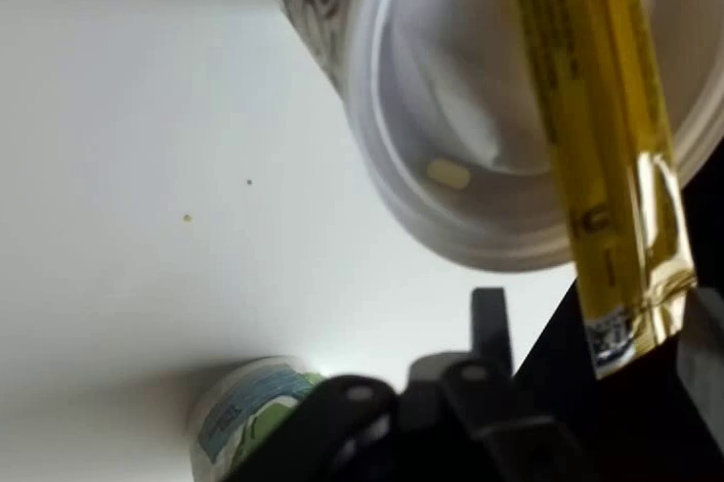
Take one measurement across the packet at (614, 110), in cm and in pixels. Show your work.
Physical size ≈ 2.4 cm
Endpoints: (544, 128), (663, 98)
Apparent size = √((663 − 544)² + (128 − 98)²) = 123 px
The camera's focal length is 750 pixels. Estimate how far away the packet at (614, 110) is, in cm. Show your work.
Depth = focal length × physical size / apparent size = 750 × 2.4 / 123 = 14.6 cm
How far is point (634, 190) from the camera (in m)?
0.145
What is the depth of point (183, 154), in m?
0.232
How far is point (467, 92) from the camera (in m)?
0.144
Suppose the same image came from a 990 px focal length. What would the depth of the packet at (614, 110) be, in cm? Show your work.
Depth = focal length × physical size / apparent size = 990 × 2.4 / 123 = 19.3 cm
